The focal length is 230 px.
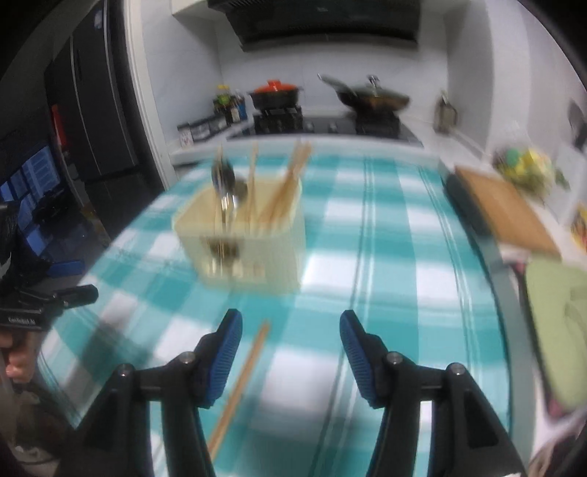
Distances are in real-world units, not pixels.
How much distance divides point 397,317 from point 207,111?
4.073 ft

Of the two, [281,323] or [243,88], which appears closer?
[281,323]

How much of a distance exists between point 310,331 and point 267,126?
2.847ft

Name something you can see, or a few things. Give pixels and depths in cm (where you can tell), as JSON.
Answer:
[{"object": "red-lidded pot", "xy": [275, 92], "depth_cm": 75.0}, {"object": "wooden cutting board", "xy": [506, 209]}, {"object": "green mat", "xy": [557, 312]}, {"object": "cream utensil box", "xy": [244, 244], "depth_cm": 24.7}, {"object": "wok", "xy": [371, 97], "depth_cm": 62.3}]

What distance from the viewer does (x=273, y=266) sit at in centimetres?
26.8

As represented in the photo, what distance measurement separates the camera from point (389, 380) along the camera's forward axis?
0.219ft

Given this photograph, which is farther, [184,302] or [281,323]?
[184,302]

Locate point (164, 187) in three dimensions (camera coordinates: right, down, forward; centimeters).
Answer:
(-54.8, -29.1, 85.5)

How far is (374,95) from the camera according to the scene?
24.25 inches

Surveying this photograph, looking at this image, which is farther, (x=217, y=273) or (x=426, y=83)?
(x=426, y=83)

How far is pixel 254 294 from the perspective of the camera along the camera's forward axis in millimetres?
319

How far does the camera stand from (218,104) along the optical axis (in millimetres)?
985

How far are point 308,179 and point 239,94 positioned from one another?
2.935ft

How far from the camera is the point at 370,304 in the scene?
0.295 m

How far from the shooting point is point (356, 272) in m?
0.341

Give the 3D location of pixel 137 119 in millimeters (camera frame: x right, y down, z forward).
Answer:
(-609, -538, 628)

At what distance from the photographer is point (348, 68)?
2.734 ft

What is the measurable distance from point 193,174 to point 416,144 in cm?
80.0
